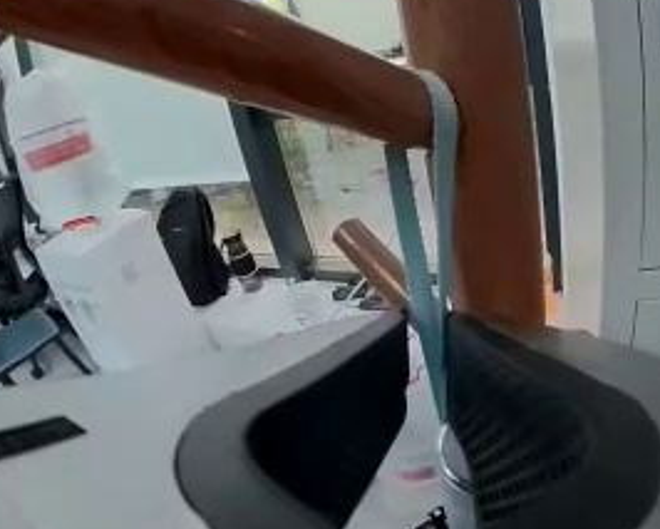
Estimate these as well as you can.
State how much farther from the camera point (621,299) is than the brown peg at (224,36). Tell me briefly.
Roughly 207 mm.

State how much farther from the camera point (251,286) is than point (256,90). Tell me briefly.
Roughly 1545 mm.

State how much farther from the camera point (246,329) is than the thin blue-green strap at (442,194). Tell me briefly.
Roughly 1362 mm.

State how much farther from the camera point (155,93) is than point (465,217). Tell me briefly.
Roughly 1325 mm.

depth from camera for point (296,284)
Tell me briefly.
1521 mm.

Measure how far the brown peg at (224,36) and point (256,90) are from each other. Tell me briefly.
I get 13 mm.

